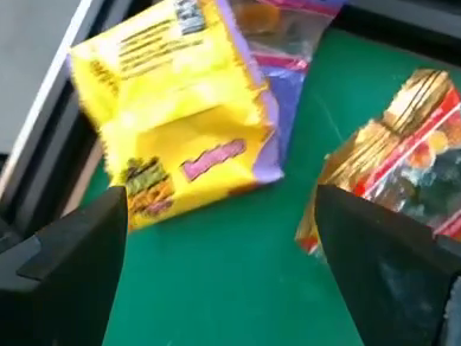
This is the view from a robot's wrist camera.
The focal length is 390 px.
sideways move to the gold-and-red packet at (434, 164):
62 millimeters right.
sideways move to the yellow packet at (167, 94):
19 millimeters left.
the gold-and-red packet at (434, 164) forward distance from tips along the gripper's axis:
8 millimeters.
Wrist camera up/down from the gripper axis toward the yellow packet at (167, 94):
Up.
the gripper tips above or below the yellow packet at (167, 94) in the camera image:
Below.
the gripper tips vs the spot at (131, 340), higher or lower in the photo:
Higher.
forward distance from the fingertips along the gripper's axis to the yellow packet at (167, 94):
35 millimeters.
